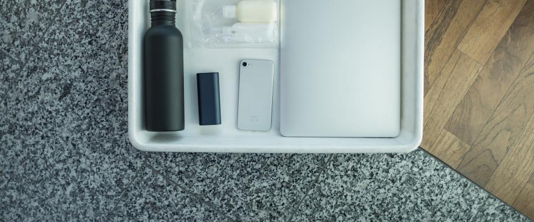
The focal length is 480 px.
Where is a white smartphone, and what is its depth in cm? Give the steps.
Position in the image: (255, 95)
Edge pixels: (254, 130), (257, 60)
Apparent size = sqrt((257 - 254)**2 + (130 - 60)**2) = 70 px
Physical size ~ 13.9 cm
Depth = focal length * physical size / apparent size = 480 * 13.9 / 70 = 95.3 cm
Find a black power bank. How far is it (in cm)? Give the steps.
Position in the image: (208, 98)
Edge pixels: (207, 73), (209, 124)
Apparent size = sqrt((209 - 207)**2 + (124 - 73)**2) = 51 px
Physical size ~ 9.9 cm
Depth = focal length * physical size / apparent size = 480 * 9.9 / 51 = 93.2 cm
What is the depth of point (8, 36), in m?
1.216
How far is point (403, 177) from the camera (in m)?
1.172
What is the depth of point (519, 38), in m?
1.172
